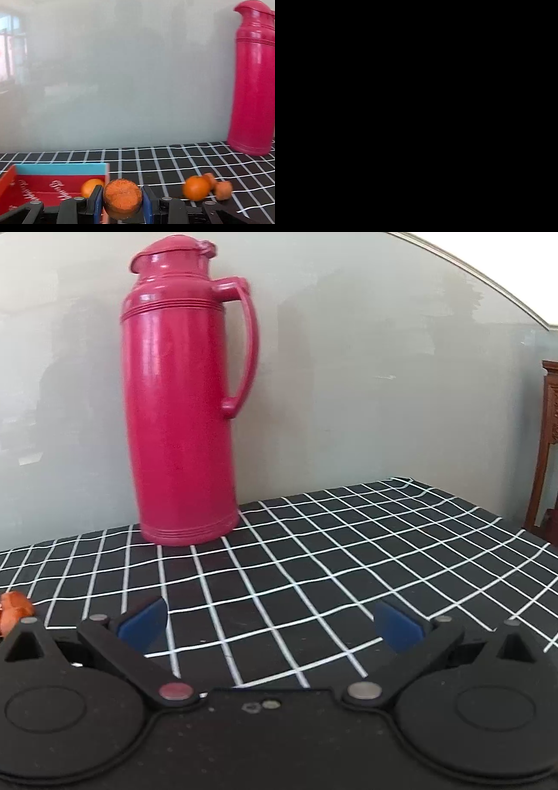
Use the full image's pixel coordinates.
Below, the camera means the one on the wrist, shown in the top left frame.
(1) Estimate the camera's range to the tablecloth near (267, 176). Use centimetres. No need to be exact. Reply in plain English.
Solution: Measured from the camera, the tablecloth near (267, 176) is 34 cm away.
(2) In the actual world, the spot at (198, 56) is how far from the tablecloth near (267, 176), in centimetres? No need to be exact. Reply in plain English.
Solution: Taking depth into account, the spot at (198, 56) and the tablecloth near (267, 176) are 33 cm apart.
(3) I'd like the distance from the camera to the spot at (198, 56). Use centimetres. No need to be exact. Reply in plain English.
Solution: Relative to the camera, the spot at (198, 56) sits at a depth of 49 cm.
